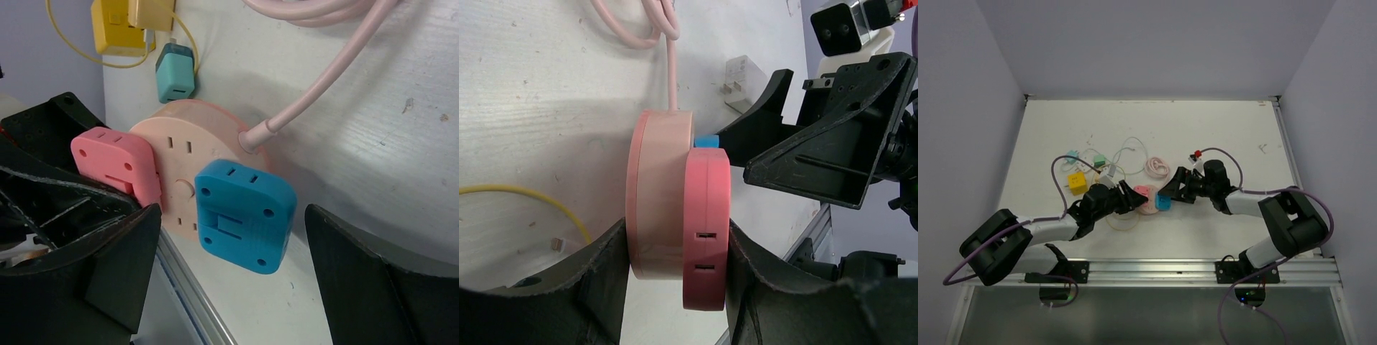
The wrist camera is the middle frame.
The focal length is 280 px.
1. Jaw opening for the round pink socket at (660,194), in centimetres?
4.5 cm
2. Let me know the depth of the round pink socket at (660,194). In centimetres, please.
12.1 cm
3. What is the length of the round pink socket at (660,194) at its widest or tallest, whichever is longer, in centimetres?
8.4 cm
